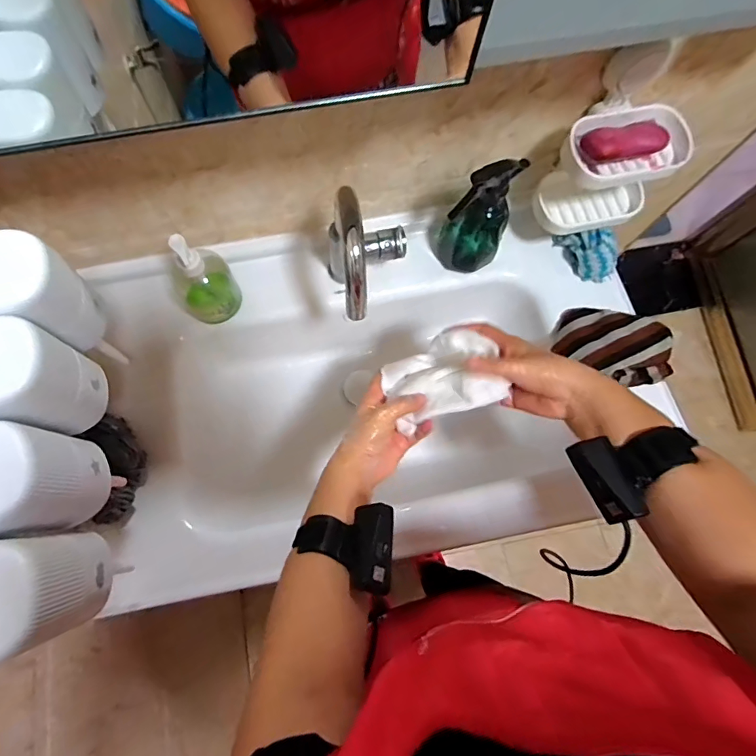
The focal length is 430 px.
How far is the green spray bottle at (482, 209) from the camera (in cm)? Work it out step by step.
Edges: (502, 159), (460, 273)
Actual span ~ 16.3 cm
Span in the image = sqrt((502 - 460)**2 + (273 - 159)**2) = 121 px
Distance from the camera = focal length * actual span / span in the image = 430 * 16.3 / 121 = 57.9 cm
